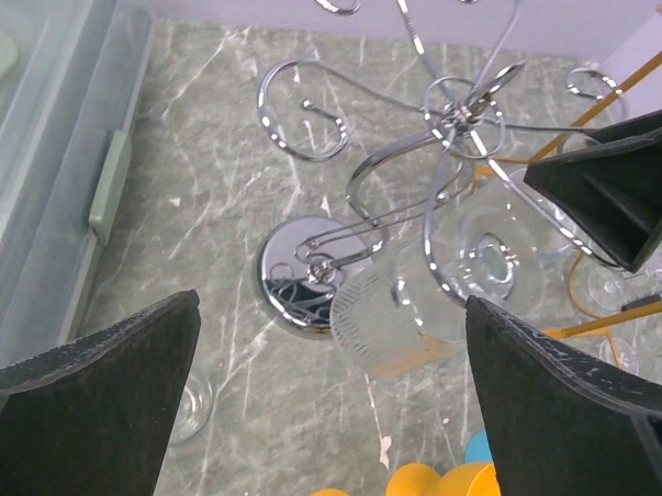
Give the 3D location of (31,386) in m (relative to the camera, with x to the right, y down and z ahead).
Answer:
(-0.049, 0.023, 0.078)

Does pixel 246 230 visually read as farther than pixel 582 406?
Yes

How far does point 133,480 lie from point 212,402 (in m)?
0.392

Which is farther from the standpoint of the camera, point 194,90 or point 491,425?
point 194,90

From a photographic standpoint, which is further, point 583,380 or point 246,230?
point 246,230

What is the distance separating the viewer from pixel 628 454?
6.1 centimetres

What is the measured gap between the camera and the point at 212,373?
48.8 centimetres

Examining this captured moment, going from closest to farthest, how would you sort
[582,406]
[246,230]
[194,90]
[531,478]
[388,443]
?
[582,406], [531,478], [388,443], [246,230], [194,90]

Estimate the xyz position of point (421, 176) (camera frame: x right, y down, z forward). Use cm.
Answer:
(12.8, -10.2, 66.8)

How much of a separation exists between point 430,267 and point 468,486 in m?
0.239

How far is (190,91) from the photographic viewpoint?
1.976ft

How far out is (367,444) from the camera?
50.8 cm

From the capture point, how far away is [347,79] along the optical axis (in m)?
0.669

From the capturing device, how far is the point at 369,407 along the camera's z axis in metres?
0.524

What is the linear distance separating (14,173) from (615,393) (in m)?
0.340

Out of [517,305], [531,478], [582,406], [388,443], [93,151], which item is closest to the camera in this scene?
[582,406]

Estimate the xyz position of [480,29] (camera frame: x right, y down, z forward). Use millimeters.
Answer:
(249, -365, 777)

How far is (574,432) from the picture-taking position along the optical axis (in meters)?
0.075

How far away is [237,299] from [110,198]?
0.184 metres

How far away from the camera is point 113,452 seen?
98 mm

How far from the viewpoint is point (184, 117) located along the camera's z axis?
587 millimetres

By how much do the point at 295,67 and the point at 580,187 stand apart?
51.4 cm

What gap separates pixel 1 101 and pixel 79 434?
307 mm
